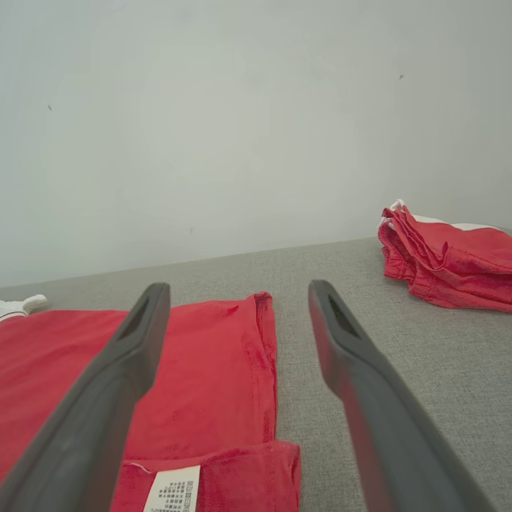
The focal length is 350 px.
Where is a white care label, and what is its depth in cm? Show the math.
Location: (173, 491)
Opposite edges: (151, 488), (198, 488)
Apparent size = 198 - 151 = 47 px
True size: about 2.5 cm
Depth = focal length * true size / apparent size = 350 * 2.5 / 47 = 18.6 cm
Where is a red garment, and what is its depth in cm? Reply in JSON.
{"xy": [467, 267], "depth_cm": 30.2}
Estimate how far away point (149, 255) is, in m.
0.680
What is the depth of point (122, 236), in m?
0.664
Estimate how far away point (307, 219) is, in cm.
64.2
